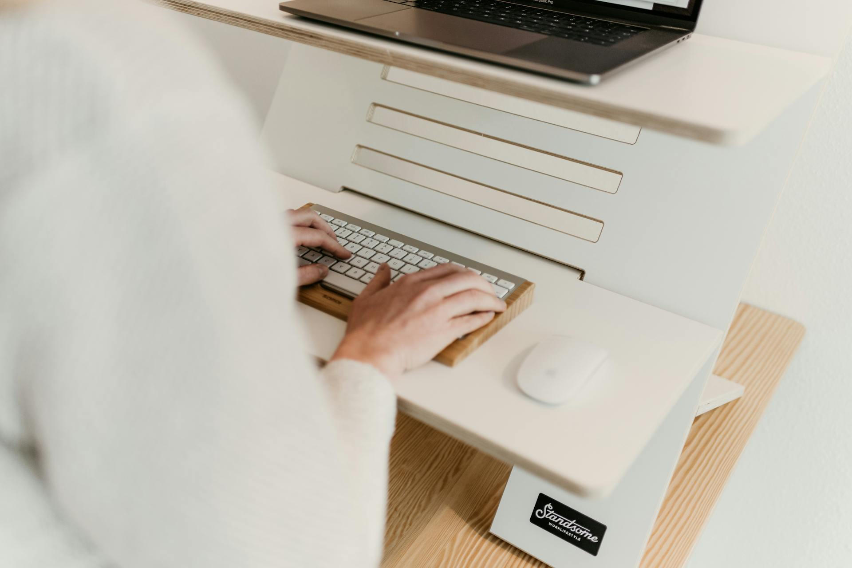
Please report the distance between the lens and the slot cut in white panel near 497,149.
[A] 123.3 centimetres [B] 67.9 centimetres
[A]
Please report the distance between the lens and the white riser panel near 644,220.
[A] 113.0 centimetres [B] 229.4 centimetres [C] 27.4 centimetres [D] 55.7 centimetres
[A]
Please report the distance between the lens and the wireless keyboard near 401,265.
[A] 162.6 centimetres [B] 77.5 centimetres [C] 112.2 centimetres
[C]
